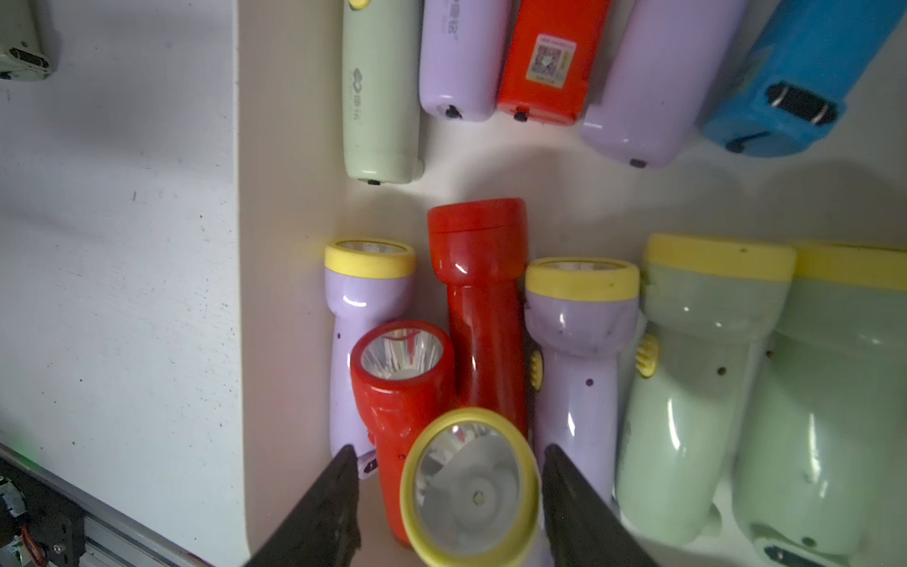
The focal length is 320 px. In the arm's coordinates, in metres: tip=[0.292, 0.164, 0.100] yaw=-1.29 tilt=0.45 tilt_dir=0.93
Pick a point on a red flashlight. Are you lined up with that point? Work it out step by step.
Red flashlight: at (476, 233)
Spot straight below the gripper: (462, 439)
Offset right in the image ≈ -0.004 m
Offset up in the image ≈ 0.065 m
Image right, in the arm's axes = (cos(yaw), sin(yaw)) = (cos(-1.29), sin(-1.29)) = (0.277, -0.961)
Image up, in the arm's axes = (-sin(yaw), cos(yaw)) = (0.961, 0.277)
Move = offset right × image right + offset up × image up = -0.004 × (0.277, -0.961) + 0.065 × (0.961, 0.277) = (0.061, 0.022) m
Goal = tip + move = (0.292, 0.164) + (0.061, 0.022) = (0.353, 0.186) m
Distance to move = √(0.061² + 0.022²) = 0.065 m
Lined up (within 0.02 m)? 0.065 ≥ 0.02, so no
